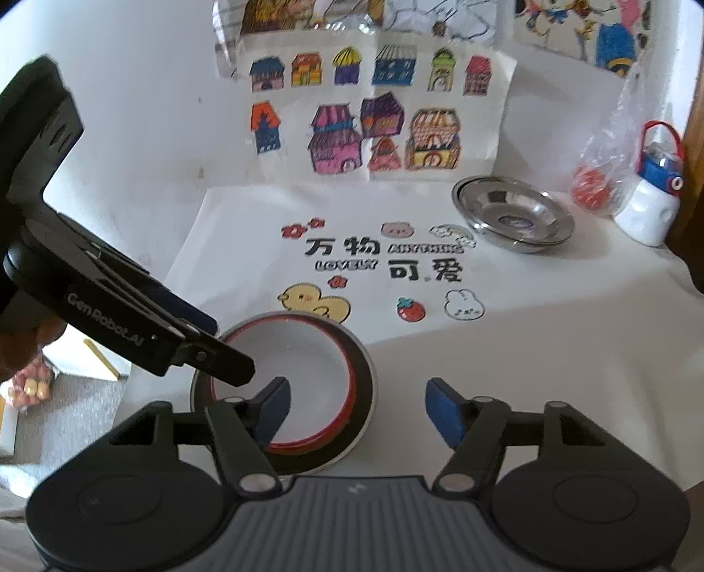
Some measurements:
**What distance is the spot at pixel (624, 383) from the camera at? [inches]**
9.4 in

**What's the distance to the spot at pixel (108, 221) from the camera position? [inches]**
20.9 in

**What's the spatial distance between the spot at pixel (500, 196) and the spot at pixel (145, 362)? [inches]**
18.1 in

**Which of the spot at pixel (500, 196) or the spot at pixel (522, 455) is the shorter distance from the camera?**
The spot at pixel (522, 455)

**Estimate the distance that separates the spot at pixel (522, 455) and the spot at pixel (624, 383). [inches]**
6.0 in

